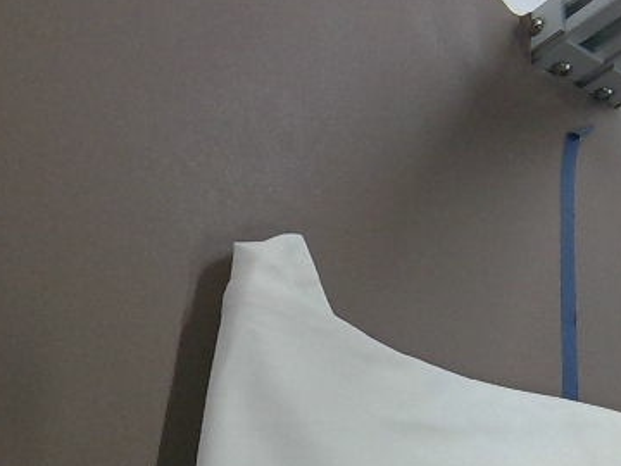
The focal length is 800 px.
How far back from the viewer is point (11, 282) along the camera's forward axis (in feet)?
0.819

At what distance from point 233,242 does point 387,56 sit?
0.133 meters

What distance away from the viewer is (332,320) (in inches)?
12.21

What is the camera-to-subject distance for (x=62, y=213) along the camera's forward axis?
26.7cm

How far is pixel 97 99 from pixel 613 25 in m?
0.254

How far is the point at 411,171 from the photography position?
0.363 m

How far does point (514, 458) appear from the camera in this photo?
336 millimetres

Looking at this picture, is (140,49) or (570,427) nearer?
(140,49)

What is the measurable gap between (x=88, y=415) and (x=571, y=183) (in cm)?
27.9

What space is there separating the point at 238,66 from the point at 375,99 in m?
0.068

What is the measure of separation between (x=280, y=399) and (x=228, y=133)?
0.106 metres

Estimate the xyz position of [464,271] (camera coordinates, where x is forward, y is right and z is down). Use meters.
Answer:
(0.359, 0.068, 0.017)

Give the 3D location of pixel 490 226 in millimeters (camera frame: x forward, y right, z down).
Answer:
(378, 83, -2)

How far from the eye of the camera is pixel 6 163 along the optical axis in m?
0.263

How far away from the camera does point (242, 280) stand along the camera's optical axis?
293mm

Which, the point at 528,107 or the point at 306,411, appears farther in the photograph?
the point at 528,107

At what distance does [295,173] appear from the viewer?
0.328 meters

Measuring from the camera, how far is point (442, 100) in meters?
0.390

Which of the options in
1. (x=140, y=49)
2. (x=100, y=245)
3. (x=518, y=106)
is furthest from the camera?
(x=518, y=106)

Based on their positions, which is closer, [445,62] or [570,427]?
[570,427]

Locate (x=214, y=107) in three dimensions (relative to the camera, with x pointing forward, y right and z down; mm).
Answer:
(318, -38, -49)

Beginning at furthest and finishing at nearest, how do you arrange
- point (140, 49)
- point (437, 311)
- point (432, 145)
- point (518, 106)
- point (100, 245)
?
point (518, 106), point (432, 145), point (437, 311), point (140, 49), point (100, 245)

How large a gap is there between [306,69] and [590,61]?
162 mm
